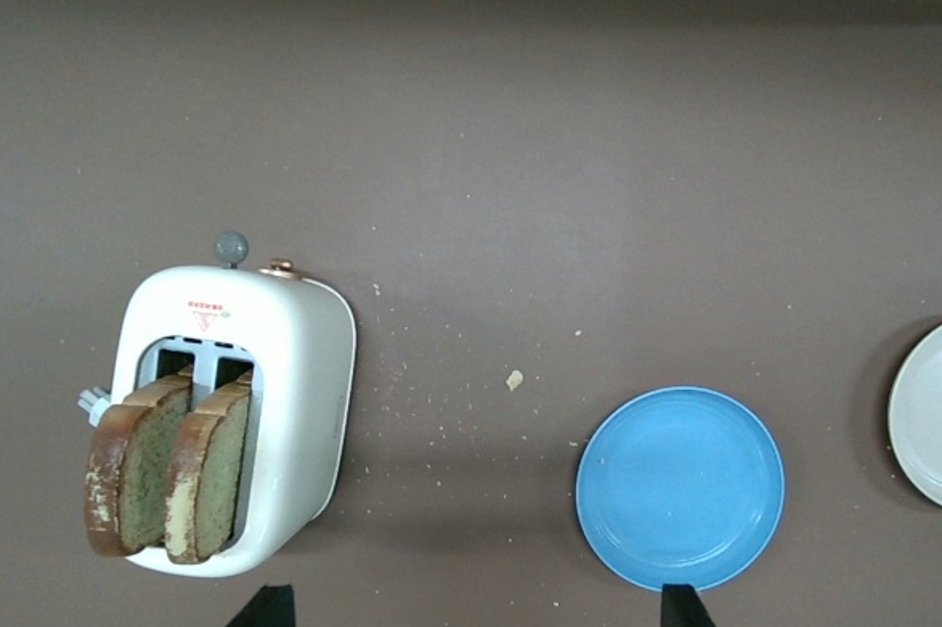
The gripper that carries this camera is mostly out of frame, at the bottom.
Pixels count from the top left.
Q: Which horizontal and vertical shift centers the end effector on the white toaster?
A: 6.2 inches left; 2.6 inches up
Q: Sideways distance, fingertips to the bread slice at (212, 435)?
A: 6.9 inches left
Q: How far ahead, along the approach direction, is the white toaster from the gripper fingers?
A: 10.7 inches
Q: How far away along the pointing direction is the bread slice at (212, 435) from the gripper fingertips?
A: 8.3 inches
